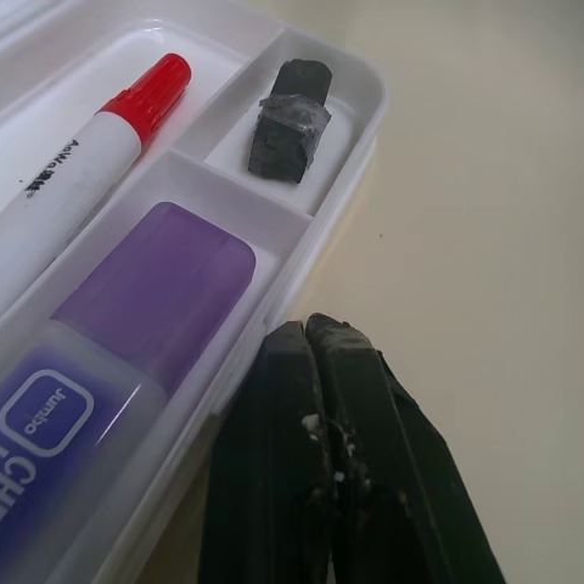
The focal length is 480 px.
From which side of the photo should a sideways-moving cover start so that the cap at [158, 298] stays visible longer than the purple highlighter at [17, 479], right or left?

left

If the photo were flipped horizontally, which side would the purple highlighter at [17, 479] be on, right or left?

right

